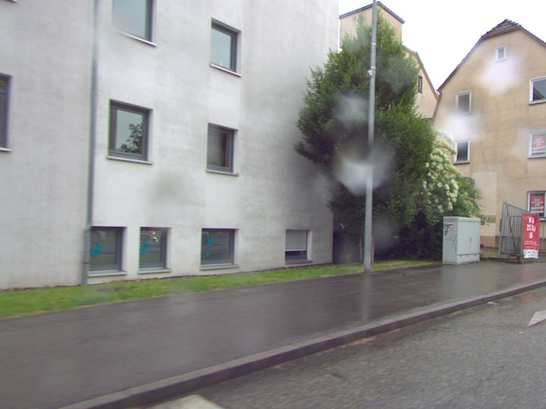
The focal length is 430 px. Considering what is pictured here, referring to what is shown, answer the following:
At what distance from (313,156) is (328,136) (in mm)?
1354

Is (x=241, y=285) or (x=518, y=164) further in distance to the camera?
(x=518, y=164)

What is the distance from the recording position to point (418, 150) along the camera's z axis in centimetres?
1306

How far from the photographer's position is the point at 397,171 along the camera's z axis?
503 inches

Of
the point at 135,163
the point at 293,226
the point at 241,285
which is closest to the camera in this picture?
the point at 241,285

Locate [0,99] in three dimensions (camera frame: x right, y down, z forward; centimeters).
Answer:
(-551, -205, 883)

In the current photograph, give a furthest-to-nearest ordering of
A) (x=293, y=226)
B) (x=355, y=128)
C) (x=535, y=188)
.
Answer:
(x=535, y=188), (x=293, y=226), (x=355, y=128)

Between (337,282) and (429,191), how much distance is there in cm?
684

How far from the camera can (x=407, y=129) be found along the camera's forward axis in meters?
12.4

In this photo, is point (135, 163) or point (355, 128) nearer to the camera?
point (135, 163)

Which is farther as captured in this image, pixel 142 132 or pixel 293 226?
pixel 293 226

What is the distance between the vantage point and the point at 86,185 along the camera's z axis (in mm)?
9839

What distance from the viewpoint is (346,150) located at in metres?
12.9

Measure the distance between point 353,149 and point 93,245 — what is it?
7.58m

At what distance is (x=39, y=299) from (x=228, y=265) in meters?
6.16

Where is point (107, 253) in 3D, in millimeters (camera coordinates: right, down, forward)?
(-4001, 1147, 10425)

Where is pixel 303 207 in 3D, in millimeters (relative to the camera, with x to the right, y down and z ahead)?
(1078, 88, 15244)

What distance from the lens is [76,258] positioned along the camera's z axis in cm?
965

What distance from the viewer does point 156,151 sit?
11.1 m

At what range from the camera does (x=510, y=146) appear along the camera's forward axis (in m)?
23.2

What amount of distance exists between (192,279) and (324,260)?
707 centimetres

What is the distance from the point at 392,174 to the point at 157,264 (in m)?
7.19

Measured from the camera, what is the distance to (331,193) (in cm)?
1358
